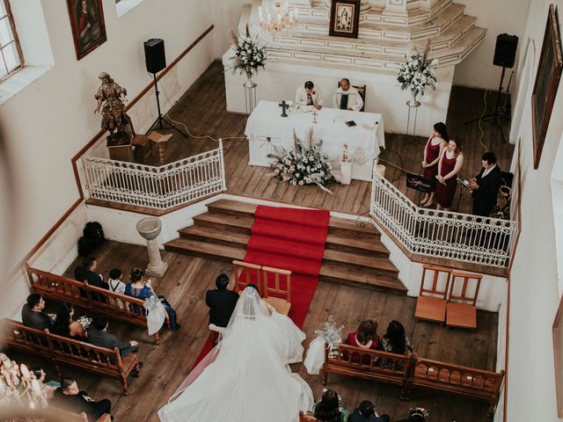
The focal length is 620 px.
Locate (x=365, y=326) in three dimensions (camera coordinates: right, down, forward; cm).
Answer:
(105, 145, 778)

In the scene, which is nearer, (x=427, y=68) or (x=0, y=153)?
(x=0, y=153)

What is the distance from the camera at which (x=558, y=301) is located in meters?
4.93

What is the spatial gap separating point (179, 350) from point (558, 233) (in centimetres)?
544

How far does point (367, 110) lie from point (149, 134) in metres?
4.27

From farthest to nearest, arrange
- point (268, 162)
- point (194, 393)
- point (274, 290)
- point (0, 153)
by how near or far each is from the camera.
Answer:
point (268, 162) > point (274, 290) > point (194, 393) > point (0, 153)

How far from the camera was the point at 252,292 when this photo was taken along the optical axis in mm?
8156

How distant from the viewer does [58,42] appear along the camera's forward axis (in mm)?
9297

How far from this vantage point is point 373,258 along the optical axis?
1000 centimetres

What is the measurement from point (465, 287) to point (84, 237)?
6.19 m

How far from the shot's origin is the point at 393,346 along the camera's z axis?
7.95 m

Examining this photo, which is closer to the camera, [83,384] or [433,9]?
[83,384]

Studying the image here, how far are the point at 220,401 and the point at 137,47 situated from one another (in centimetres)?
706

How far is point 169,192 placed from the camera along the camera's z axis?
10.6 m

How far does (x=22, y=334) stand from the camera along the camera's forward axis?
28.0ft

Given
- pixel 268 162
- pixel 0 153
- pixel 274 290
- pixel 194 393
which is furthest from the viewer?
pixel 268 162

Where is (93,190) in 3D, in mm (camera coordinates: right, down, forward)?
(-3190, -351, 10531)

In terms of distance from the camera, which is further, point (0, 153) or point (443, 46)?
point (443, 46)

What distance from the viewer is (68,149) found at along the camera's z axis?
9.91 meters

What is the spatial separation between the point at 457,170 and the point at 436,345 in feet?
8.53

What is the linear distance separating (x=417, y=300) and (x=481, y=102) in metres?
5.97

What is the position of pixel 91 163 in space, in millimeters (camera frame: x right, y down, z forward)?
(-3134, -792, 10250)

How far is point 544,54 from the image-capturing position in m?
8.63
